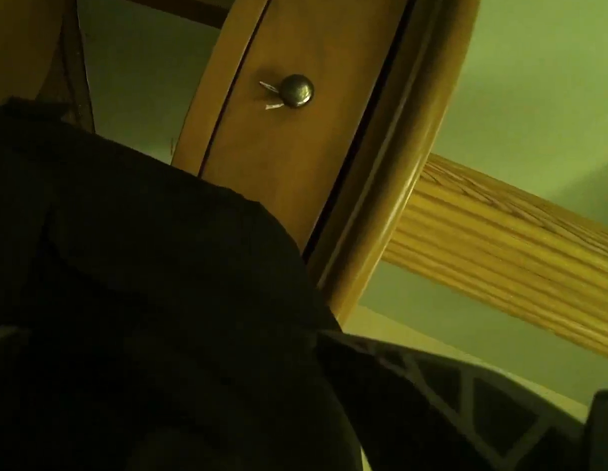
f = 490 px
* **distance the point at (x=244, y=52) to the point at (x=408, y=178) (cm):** 12
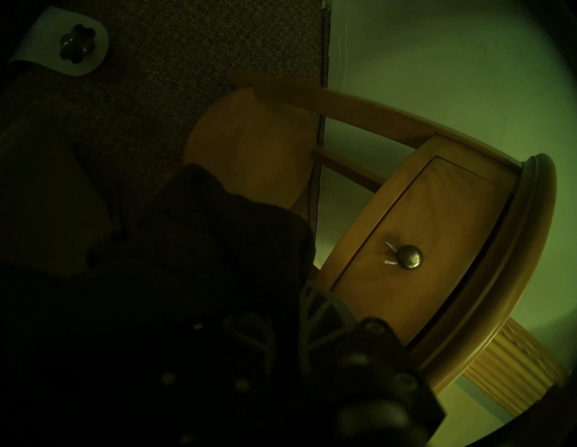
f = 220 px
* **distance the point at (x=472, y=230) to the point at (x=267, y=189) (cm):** 53
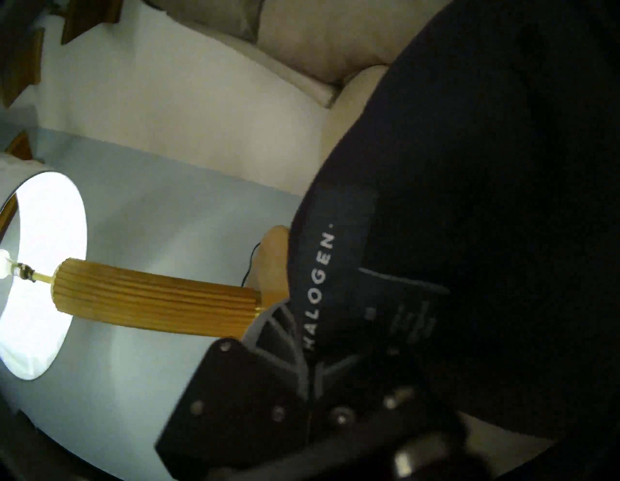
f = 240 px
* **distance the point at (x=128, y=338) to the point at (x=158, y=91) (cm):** 95
